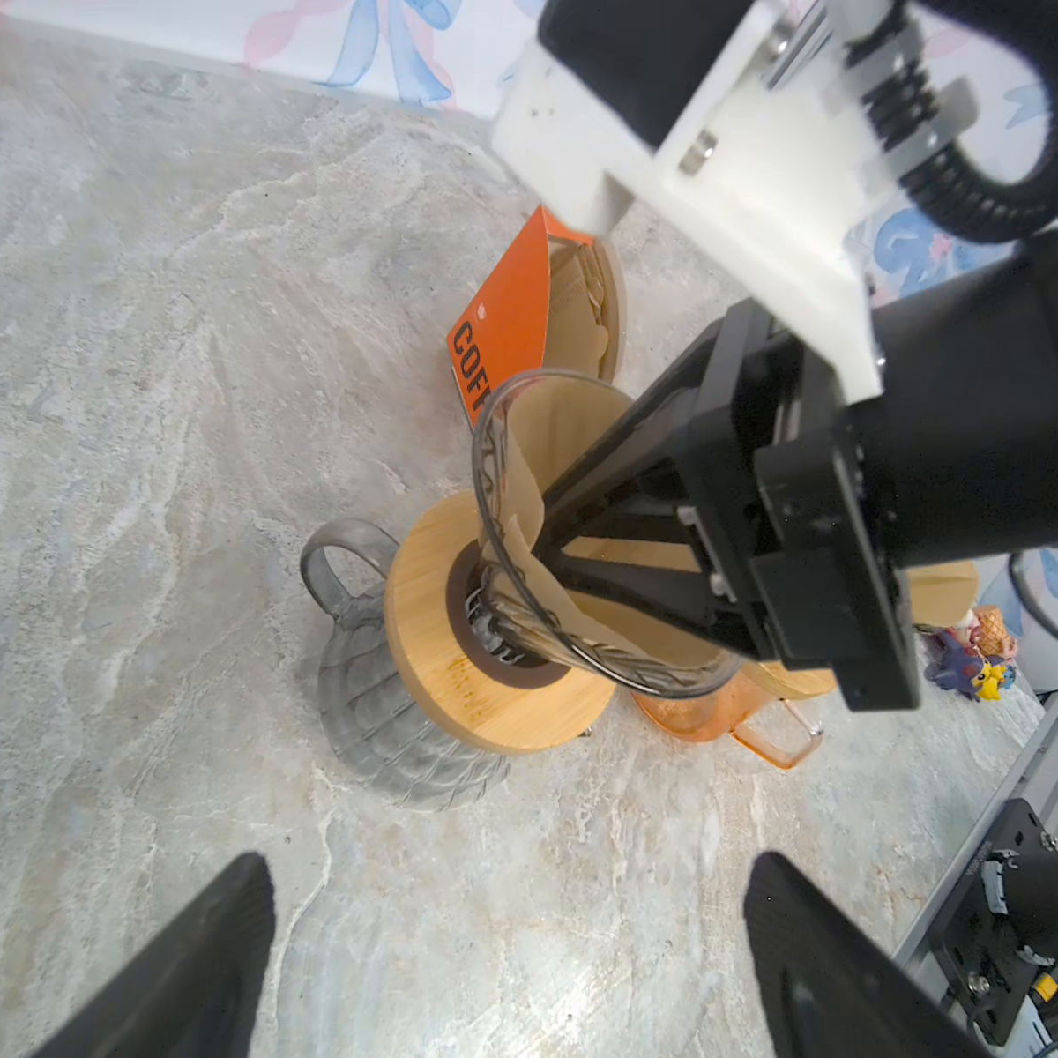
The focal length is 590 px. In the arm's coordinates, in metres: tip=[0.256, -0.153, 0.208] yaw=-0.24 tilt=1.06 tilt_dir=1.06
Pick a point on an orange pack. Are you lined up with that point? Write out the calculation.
Orange pack: at (545, 314)
Where the gripper would land if lowered straight down: (301, 903)
Offset right in the image: about 0.070 m
Offset up in the image: about 0.266 m
Image right, in the arm's axes = (cos(yaw), sin(yaw)) = (cos(-0.24), sin(-0.24)) = (0.971, -0.238)
Image up, in the arm's axes = (-sin(yaw), cos(yaw)) = (0.238, 0.971)
Move = offset right * image right + offset up * image up = 0.070 * (0.971, -0.238) + 0.266 * (0.238, 0.971) = (0.131, 0.242) m
Target = tip + move = (0.256, -0.153) + (0.131, 0.242) = (0.387, 0.089) m
Length of the move = sqrt(0.131^2 + 0.242^2) = 0.275 m
Lined up (within 0.02 m)? 0.275 >= 0.02, so no
